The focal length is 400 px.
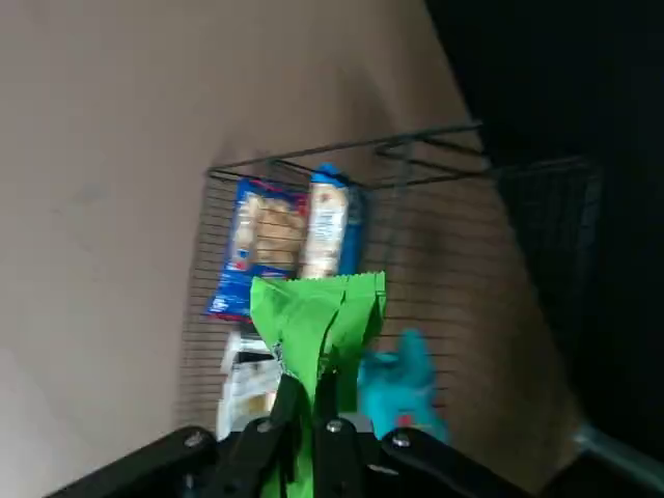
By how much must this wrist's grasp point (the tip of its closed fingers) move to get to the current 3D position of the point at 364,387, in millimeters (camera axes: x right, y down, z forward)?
(27, 25, 78)

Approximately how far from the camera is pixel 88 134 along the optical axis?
505 millimetres

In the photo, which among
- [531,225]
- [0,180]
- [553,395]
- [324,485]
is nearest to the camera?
[324,485]

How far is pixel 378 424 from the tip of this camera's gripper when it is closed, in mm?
86

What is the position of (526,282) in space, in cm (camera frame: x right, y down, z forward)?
(37.7, 6.2, 78.0)

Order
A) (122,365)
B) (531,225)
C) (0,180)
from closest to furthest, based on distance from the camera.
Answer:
(0,180) < (122,365) < (531,225)

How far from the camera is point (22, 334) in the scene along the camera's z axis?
496mm

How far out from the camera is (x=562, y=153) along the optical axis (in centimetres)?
61.5

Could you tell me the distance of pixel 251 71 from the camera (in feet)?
1.865

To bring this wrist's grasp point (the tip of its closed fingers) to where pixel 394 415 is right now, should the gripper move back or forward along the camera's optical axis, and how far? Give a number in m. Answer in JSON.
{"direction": "forward", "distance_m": 0.068}

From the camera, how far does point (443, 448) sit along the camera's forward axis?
9.9 cm

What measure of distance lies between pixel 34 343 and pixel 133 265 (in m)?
0.150

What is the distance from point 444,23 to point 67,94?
57.8cm

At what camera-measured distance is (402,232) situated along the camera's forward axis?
26.54 inches

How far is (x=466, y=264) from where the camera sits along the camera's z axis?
2.382ft

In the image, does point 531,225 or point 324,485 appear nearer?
point 324,485

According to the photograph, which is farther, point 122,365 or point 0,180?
point 122,365

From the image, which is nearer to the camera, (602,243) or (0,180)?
(0,180)

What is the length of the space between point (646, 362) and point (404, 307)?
16.94 inches

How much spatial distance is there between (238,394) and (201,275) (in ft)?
0.564

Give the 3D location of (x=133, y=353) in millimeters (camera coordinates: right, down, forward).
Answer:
(-272, 139, 543)

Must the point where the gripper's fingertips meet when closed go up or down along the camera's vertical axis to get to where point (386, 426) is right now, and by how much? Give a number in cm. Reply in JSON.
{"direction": "down", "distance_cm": 4.3}

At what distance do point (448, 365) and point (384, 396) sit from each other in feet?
1.791

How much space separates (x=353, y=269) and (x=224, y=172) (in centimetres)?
25.4

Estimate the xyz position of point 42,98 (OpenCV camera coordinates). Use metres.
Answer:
(-0.354, -0.186, 0.485)

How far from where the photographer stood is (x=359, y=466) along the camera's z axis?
8.5 cm

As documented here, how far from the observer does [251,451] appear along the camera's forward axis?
97mm
